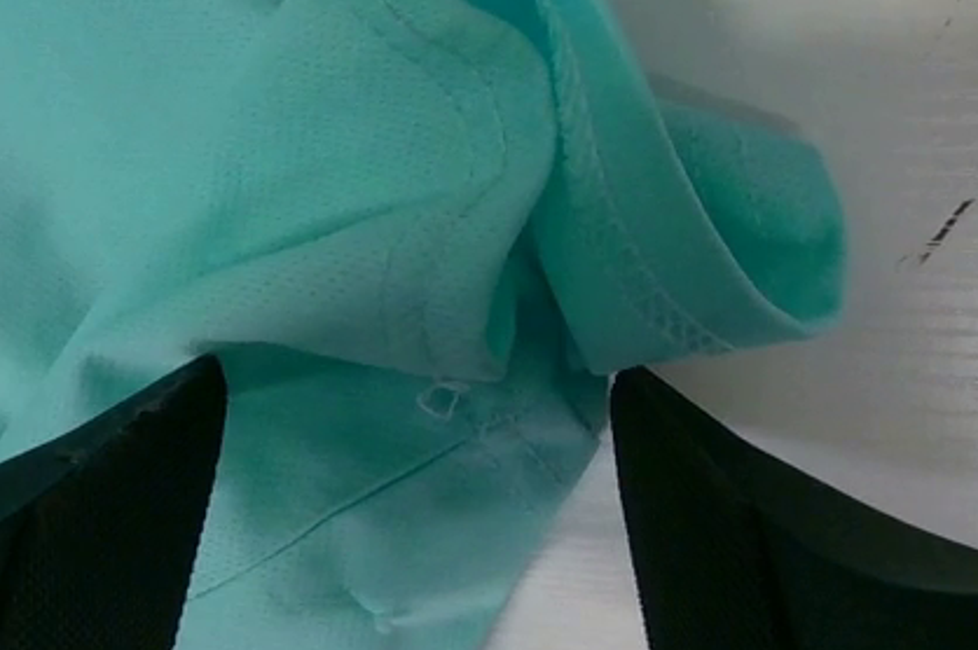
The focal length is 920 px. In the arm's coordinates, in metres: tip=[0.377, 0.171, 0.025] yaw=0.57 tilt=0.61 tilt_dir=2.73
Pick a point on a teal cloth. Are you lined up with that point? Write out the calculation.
Teal cloth: pixel (22, 141)
Going straight down, the gripper lands at: (415, 382)
Error right in the image ≈ -0.081 m
Error up in the image ≈ 0.032 m
Image right, in the arm's axes = (cos(yaw), sin(yaw)) = (cos(0.57), sin(0.57)) = (0.842, 0.540)
Image up, in the arm's axes = (-sin(yaw), cos(yaw)) = (-0.540, 0.842)
Move = error right · image right + error up · image up = -0.081 · (0.842, 0.540) + 0.032 · (-0.540, 0.842) = (-0.085, -0.017) m
Target = tip + move = (0.377, 0.171) + (-0.085, -0.017) = (0.292, 0.154) m
Length of the move = √((-0.085)² + (-0.017)²) = 0.087 m
Lined up (within 0.02 m)? 0.087 ≥ 0.02, so no
